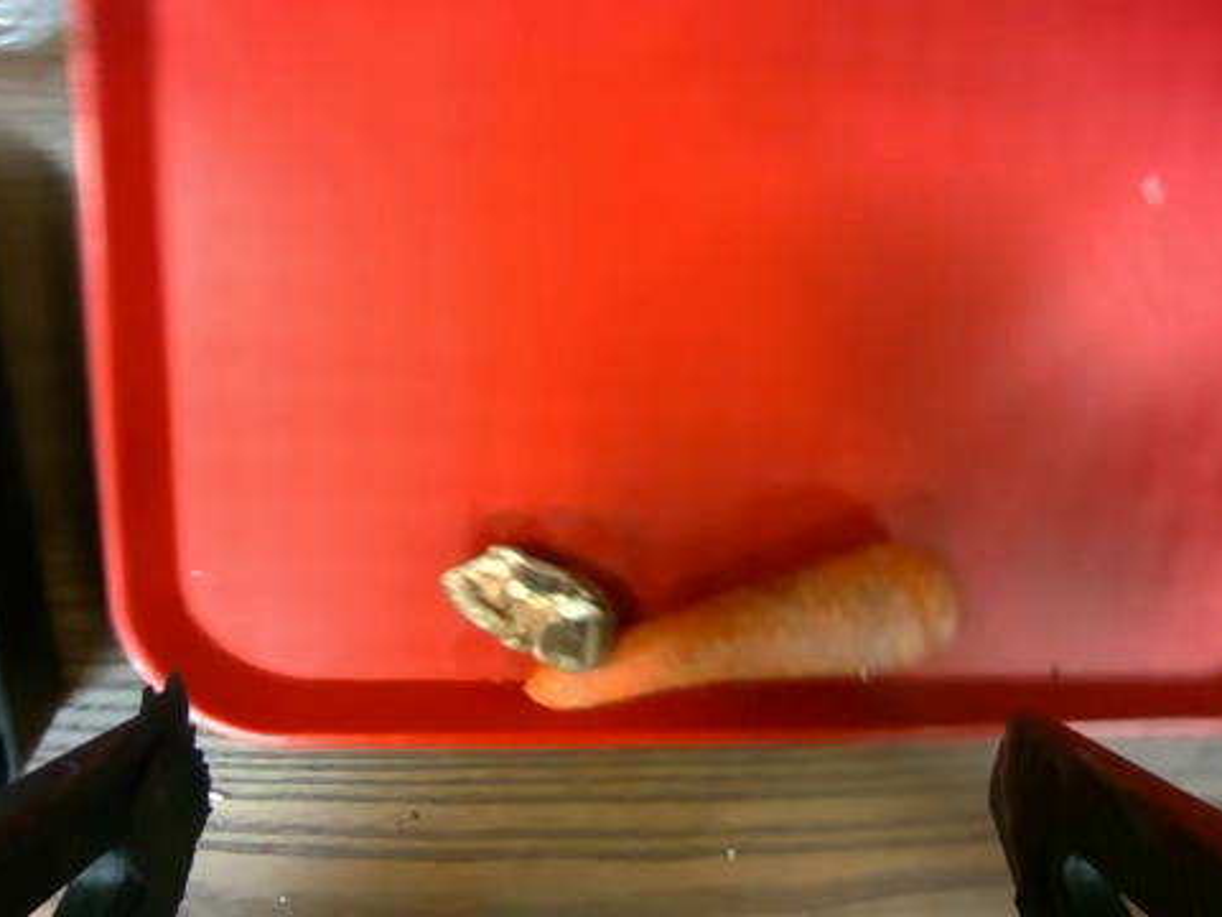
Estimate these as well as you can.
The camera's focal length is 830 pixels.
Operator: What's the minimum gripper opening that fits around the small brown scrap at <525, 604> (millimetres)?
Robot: Probably around 27 mm.
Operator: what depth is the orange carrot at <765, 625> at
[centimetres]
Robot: Its depth is about 24.3 cm.
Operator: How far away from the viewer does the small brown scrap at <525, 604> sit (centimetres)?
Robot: Roughly 23.6 cm from the viewpoint.
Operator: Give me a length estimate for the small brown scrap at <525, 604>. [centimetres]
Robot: My estimate is 5.0 cm.
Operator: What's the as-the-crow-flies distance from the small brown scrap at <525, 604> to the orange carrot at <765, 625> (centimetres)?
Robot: approx 7.0 cm
